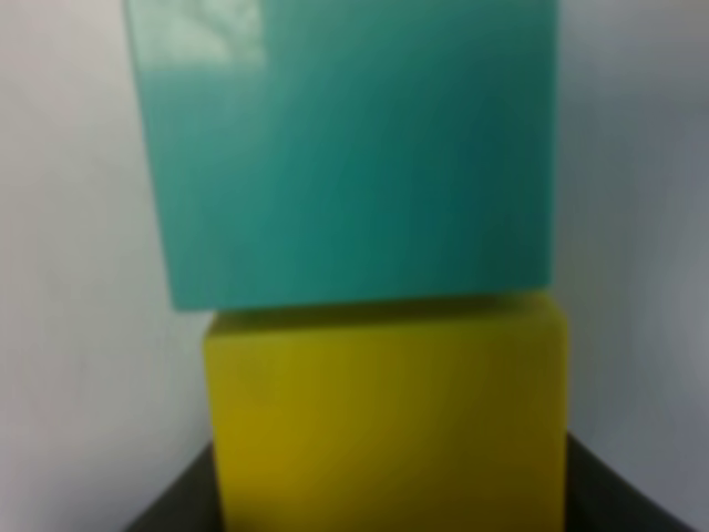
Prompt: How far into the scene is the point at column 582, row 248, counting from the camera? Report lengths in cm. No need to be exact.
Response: 10

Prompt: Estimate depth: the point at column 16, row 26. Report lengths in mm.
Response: 92

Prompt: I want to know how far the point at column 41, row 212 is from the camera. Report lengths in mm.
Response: 100

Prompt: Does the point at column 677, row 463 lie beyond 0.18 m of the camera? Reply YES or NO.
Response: NO

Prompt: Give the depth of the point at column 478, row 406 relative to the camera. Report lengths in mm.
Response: 80

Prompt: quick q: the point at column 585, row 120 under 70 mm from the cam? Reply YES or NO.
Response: NO

